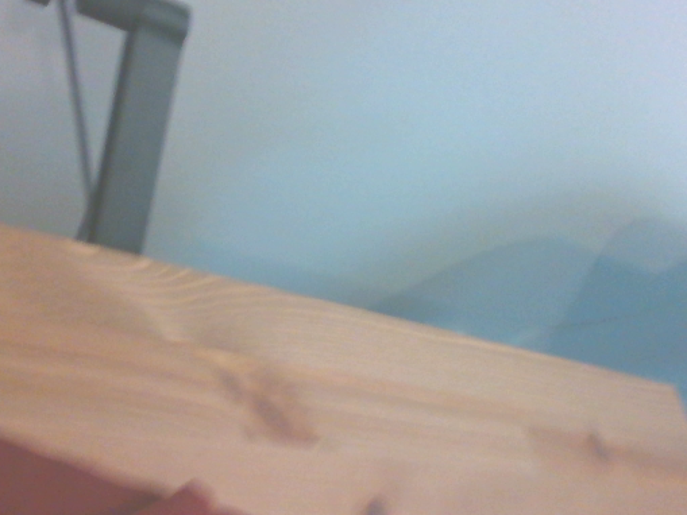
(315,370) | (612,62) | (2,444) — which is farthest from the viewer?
(612,62)

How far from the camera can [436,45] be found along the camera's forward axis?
0.574 m

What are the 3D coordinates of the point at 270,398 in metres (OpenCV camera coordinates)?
(-0.033, 0.064, 0.369)

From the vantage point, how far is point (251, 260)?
73.0 centimetres

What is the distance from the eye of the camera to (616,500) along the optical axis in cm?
48.5

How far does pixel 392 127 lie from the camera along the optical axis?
2.059 feet

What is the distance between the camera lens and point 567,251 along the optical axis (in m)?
0.773

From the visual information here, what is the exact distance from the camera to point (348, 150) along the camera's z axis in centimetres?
64.1

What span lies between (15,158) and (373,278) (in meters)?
0.324

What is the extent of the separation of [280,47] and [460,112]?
149mm

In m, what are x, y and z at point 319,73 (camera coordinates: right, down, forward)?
(-0.017, -0.130, 0.582)

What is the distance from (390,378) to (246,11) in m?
0.264

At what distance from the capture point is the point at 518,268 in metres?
0.787

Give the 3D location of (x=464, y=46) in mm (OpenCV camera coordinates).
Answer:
(84, -147, 577)

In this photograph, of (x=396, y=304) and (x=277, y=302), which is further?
(x=396, y=304)

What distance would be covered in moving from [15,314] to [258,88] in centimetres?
31.2

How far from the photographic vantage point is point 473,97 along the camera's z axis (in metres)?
0.613

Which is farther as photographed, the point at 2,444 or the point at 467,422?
the point at 467,422

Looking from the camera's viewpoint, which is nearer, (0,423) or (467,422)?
(0,423)

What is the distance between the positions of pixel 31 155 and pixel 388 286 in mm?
334

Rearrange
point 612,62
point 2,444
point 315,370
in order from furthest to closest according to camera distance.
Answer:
1. point 612,62
2. point 315,370
3. point 2,444

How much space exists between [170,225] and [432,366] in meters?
0.318

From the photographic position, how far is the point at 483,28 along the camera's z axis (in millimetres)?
567
